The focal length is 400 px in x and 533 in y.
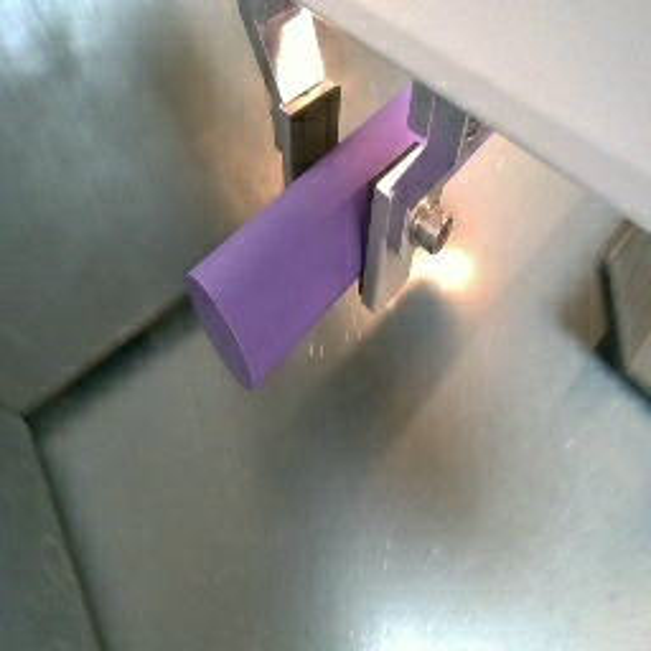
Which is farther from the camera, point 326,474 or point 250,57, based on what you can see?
point 250,57

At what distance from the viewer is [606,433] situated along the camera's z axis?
0.535ft

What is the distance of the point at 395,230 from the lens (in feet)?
0.397

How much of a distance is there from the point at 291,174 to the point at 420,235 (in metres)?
0.057

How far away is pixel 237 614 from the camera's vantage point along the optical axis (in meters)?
0.133

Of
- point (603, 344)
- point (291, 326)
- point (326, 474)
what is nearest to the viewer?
point (291, 326)

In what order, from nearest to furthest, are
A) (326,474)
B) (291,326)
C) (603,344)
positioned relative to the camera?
1. (291,326)
2. (326,474)
3. (603,344)

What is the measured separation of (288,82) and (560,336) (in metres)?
0.149

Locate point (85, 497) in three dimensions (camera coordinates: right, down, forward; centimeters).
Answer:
(-8.8, 4.8, 15.0)

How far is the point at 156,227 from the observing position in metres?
0.177

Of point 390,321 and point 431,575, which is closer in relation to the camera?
point 431,575

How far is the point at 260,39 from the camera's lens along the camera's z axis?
0.123m

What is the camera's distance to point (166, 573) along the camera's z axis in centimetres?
13.8

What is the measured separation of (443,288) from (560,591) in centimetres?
10.6

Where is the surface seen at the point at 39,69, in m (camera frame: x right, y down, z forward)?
(-0.111, -0.077, 0.157)

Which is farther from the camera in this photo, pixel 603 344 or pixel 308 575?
pixel 603 344

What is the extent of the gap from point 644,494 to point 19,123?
0.265 m

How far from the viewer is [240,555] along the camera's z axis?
141 mm

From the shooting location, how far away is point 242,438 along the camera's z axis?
0.161m

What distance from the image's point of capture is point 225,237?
0.630ft

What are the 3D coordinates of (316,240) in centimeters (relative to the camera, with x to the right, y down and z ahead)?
(0.0, -2.1, 12.7)

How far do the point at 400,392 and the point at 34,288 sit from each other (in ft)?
0.501

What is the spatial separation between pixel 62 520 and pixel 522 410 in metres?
0.185
